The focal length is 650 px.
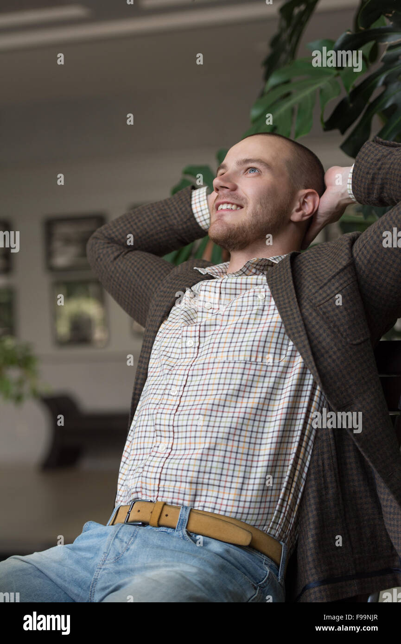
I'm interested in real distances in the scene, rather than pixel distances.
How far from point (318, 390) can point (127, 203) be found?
19.7 feet

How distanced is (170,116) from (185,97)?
29 cm

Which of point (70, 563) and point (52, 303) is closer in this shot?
point (70, 563)

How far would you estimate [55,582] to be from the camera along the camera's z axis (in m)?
1.06

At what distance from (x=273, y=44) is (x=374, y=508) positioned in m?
1.58

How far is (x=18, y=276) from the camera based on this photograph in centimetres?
702

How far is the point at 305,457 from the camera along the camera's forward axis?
1109 millimetres

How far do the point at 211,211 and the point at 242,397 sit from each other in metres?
0.54

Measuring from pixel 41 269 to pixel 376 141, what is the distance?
6068 millimetres

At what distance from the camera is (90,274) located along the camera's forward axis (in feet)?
22.2

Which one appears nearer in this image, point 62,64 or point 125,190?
point 62,64

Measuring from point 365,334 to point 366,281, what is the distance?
0.33 feet

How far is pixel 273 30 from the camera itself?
16.3ft

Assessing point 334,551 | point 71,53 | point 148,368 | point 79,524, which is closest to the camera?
point 334,551

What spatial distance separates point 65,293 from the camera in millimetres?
6883

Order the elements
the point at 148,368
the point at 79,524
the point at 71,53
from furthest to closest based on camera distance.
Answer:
the point at 71,53, the point at 79,524, the point at 148,368

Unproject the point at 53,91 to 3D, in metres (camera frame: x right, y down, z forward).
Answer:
(-1.41, -2.22, 6.29)

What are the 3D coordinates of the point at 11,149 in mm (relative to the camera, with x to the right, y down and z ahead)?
(-2024, -1848, 7012)

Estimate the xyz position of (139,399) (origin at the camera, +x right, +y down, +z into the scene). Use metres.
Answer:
(-0.12, 0.16, 1.32)

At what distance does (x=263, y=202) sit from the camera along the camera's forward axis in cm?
132

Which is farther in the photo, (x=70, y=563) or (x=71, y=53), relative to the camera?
(x=71, y=53)

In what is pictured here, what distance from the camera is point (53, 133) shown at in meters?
6.85

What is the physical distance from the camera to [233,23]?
4.90 metres
